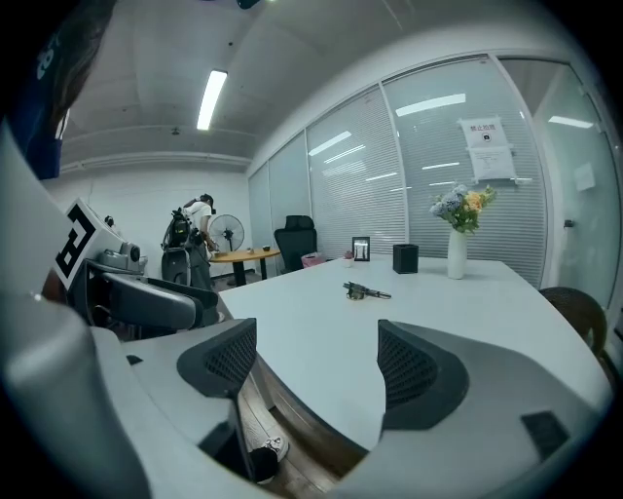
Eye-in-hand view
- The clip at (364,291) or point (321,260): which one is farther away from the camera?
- point (321,260)
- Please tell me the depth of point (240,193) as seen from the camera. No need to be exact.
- around 11ft
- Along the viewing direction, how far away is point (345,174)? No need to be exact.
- around 5ft
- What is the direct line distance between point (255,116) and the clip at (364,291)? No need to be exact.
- around 12ft
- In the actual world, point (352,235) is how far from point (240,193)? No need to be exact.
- around 10ft
